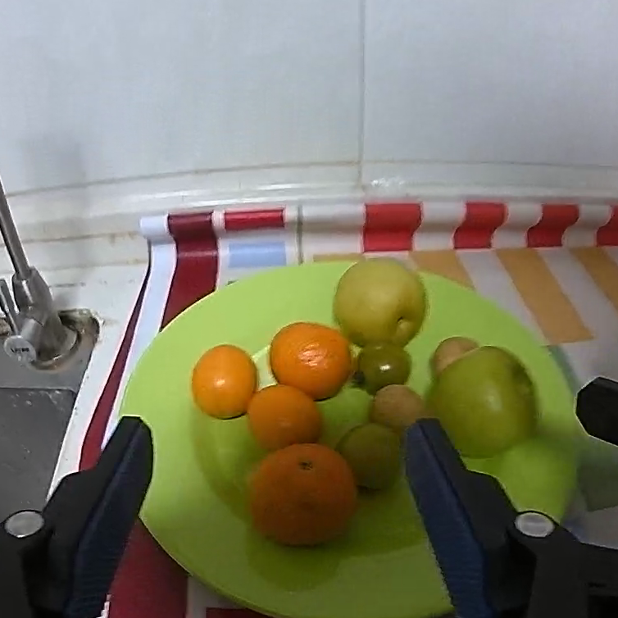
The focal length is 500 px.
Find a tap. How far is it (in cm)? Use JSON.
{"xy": [40, 338], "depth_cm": 30.0}
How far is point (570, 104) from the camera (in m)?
0.314
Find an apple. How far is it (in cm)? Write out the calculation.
Location: (377, 293)
Edge pixels: (333, 302), (426, 302)
Size in the image = 426 - 333 = 93 px
Physical size ≈ 4.9 cm
Depth = focal length * physical size / size in the image = 500 * 4.9 / 93 = 26.3 cm
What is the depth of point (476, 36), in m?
0.287
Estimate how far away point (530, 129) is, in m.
0.328
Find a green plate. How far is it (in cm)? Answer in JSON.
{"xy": [377, 574], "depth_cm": 16.5}
